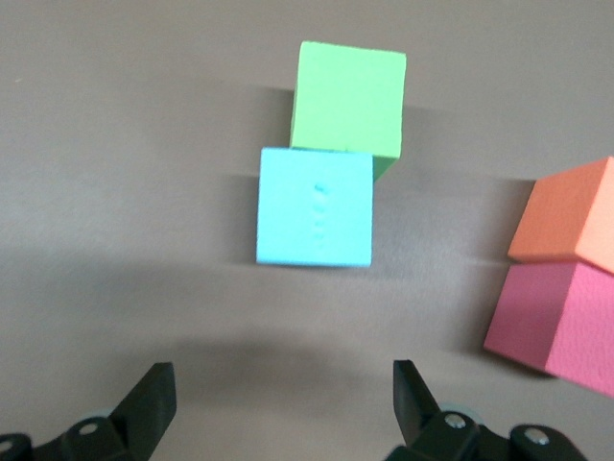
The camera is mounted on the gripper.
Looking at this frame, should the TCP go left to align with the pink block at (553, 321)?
no
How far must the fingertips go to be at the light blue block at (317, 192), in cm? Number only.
8.6
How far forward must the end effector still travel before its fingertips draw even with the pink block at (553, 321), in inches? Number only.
1.5
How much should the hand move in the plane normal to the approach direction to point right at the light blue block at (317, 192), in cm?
right by 1.5 / up by 7.6
